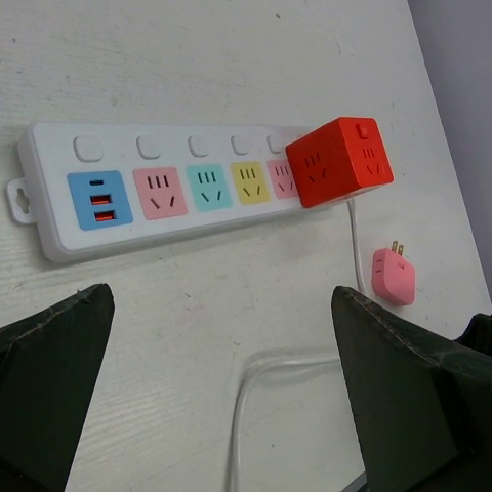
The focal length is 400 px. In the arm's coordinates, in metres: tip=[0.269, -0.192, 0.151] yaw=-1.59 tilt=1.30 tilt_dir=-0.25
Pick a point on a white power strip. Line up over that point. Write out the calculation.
White power strip: pixel (110, 189)
Going straight down, the gripper lands at: (86, 330)
Offset right in the picture ≈ -0.010 m (measured in the arm's xy plane; from this camera angle, the point appears right of the landing spot)
Offset up in the picture ≈ 0.081 m
Picture right, in the arm's axes = (cos(yaw), sin(yaw)) = (cos(-1.59), sin(-1.59)) = (-0.019, -1.000)
Picture up, in the arm's axes = (-sin(yaw), cos(yaw)) = (1.000, -0.019)
Move = offset right × picture right + offset up × picture up = -0.010 × (-0.019, -1.000) + 0.081 × (1.000, -0.019) = (0.081, 0.008) m
Target = tip + move = (0.269, -0.192) + (0.081, 0.008) = (0.350, -0.184) m
Length of the move = √(0.081² + 0.008²) = 0.081 m
Already lined up (within 0.02 m)? 0.081 ≥ 0.02, so no
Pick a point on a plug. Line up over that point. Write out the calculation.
Plug: pixel (394, 274)
Going straight down, the gripper lands at: (86, 330)
Offset right in the picture ≈ 0.332 m
Offset up in the picture ≈ 0.091 m
Picture right, in the arm's axes = (cos(yaw), sin(yaw)) = (cos(-1.59), sin(-1.59)) = (-0.019, -1.000)
Picture up, in the arm's axes = (-sin(yaw), cos(yaw)) = (1.000, -0.019)
Move = offset right × picture right + offset up × picture up = 0.332 × (-0.019, -1.000) + 0.091 × (1.000, -0.019) = (0.085, -0.334) m
Target = tip + move = (0.269, -0.192) + (0.085, -0.334) = (0.354, -0.526) m
Length of the move = √(0.085² + (-0.334)²) = 0.345 m
Already lined up (within 0.02 m)? 0.345 ≥ 0.02, so no
